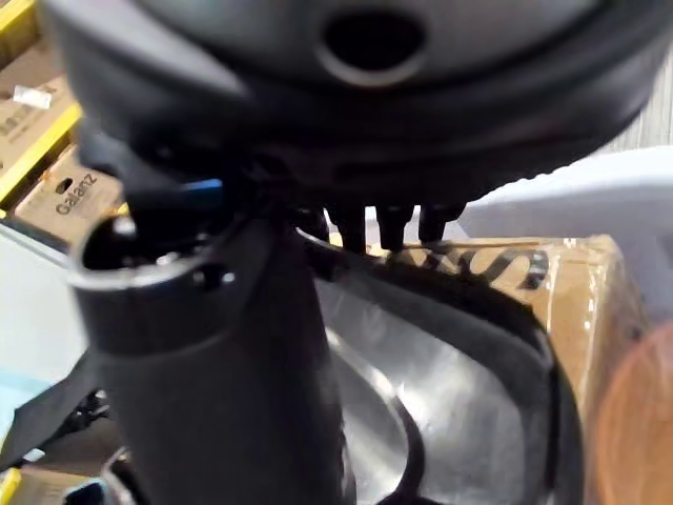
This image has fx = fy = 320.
Input: Estimate how far from the lens the spot at (468, 154) is.
Output: 4.7 cm
Input: The spot at (315, 424) — depth?
Output: 6.3 cm
Input: distance camera the spot at (543, 464)
Output: 6.8 cm
Input: What's the distance from my viewpoint to the spot at (556, 363)?
Output: 7.9 cm
Input: Work out how far the spot at (435, 406) is from the camera's viewpoint.
Output: 8.6 cm
